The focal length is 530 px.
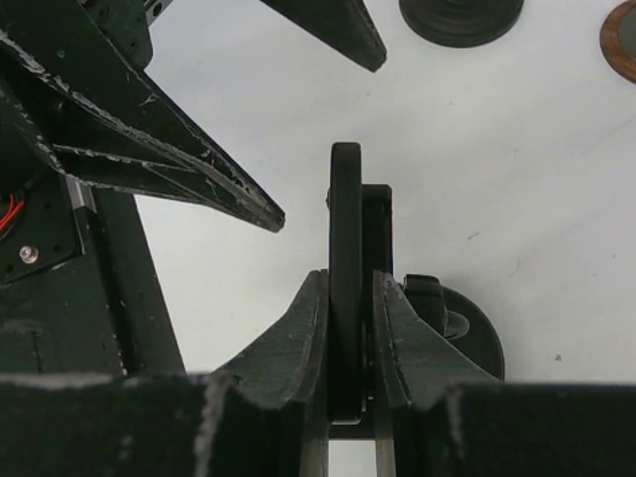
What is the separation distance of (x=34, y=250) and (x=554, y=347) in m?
0.403

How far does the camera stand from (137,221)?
444 mm

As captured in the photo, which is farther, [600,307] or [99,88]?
[600,307]

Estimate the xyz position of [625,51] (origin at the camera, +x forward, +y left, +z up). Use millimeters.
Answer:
(411, -256, 155)

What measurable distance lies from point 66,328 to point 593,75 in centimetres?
46.8

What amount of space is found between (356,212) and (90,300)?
0.345m

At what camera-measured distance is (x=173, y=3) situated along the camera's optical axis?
51.1 centimetres

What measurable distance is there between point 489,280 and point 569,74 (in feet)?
0.635

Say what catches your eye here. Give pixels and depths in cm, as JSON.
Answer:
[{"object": "phone", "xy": [346, 234], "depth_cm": 12.9}]

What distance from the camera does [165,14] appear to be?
50.8 centimetres

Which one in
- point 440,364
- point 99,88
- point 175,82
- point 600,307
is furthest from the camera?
point 175,82

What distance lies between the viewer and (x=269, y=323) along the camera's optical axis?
0.397 meters

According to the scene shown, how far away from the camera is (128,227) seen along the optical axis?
0.444 metres

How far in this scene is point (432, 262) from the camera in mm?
390

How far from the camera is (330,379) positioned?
4.58 inches

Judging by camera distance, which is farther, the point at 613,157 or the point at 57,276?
the point at 57,276

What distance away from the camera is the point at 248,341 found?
39.5cm

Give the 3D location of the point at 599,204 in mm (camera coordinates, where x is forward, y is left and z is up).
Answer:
(382, -214, 25)
